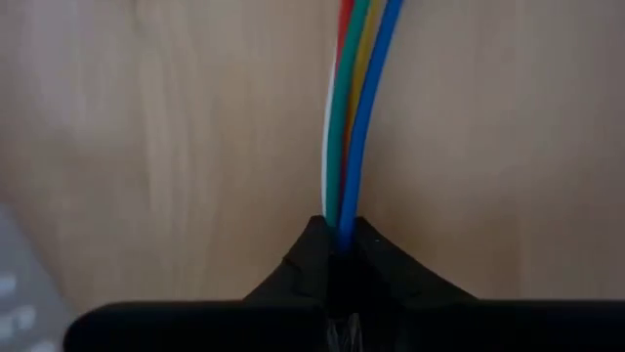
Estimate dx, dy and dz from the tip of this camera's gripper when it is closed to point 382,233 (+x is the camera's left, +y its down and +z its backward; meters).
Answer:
(-0.012, -0.002, 0.008)

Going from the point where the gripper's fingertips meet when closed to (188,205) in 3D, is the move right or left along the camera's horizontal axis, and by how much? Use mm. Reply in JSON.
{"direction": "left", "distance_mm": 52}

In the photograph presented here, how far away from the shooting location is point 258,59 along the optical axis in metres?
0.100

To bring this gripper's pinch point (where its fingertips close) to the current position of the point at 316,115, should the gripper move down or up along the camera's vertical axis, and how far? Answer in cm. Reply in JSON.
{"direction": "up", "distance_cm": 3.9}

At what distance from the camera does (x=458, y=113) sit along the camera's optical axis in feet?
0.316

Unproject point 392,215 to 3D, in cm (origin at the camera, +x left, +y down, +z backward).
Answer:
(-2.5, 1.2, -10.1)

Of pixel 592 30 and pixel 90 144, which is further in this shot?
pixel 90 144

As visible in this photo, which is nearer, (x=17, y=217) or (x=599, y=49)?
(x=599, y=49)

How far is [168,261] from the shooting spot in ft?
0.361

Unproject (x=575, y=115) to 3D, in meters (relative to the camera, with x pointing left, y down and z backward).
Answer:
(-0.076, -0.018, -0.091)

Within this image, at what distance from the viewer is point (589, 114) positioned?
90 millimetres

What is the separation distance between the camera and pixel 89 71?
4.23 inches

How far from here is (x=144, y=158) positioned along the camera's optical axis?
0.107 meters

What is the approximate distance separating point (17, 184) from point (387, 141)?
135 mm

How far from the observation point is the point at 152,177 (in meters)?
0.108

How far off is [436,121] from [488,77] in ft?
0.065

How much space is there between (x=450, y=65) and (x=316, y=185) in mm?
55

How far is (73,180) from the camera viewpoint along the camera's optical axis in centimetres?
11.2

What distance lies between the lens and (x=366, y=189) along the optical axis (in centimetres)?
10.1

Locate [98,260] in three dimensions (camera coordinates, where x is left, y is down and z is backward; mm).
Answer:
(80, 30, -115)

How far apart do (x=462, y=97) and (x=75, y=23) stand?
0.427ft

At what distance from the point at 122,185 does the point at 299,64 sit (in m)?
0.074

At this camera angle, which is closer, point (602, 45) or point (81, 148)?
point (602, 45)

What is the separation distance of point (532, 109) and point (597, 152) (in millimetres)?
22

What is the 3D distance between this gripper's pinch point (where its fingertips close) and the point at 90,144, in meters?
0.094
